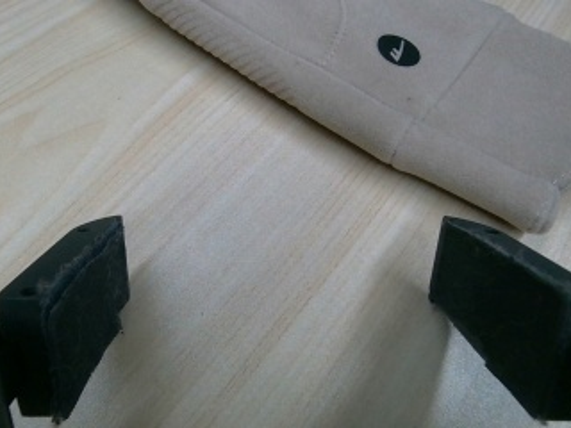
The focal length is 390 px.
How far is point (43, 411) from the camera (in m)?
0.06
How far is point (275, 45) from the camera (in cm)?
13.0
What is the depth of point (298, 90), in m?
0.13
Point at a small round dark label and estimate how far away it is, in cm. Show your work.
Location: (400, 50)
Opposite edges: (378, 41), (418, 61)
Size in pixels = √((418 − 378)² + (61 − 41)²) = 45 px
True size ≈ 1.5 cm
Distance = focal length × true size / size in pixels = 390 × 1.5 / 45 = 13.0 cm
